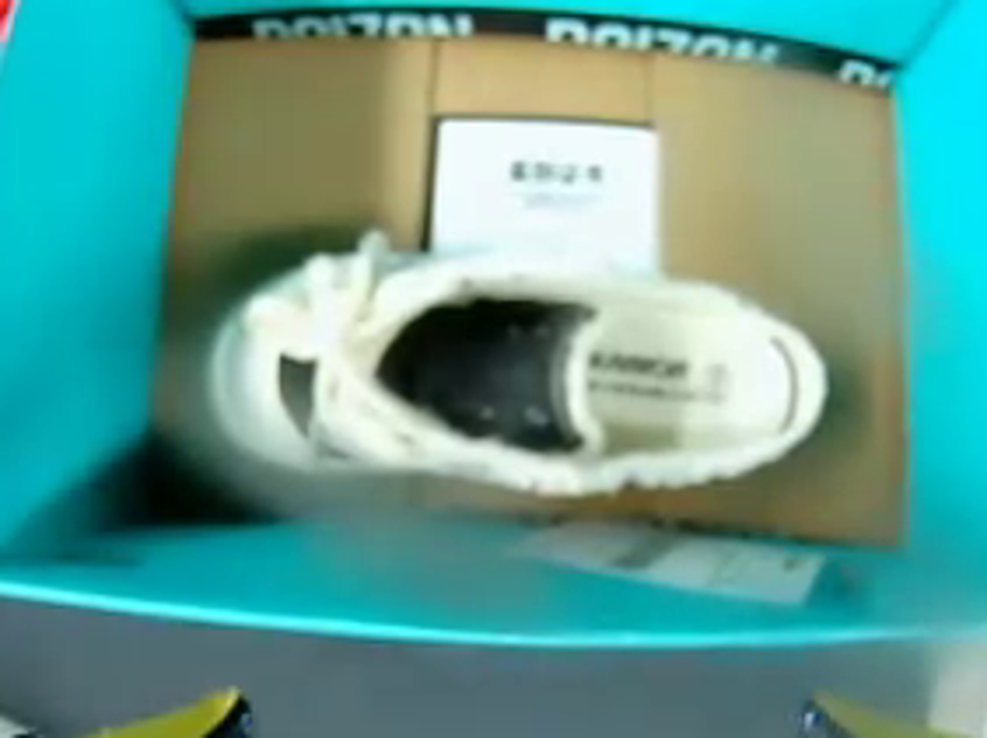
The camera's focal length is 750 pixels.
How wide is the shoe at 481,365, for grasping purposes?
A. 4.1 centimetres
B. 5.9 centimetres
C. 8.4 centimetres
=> C. 8.4 centimetres
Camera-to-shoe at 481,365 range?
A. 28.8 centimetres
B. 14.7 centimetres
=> A. 28.8 centimetres
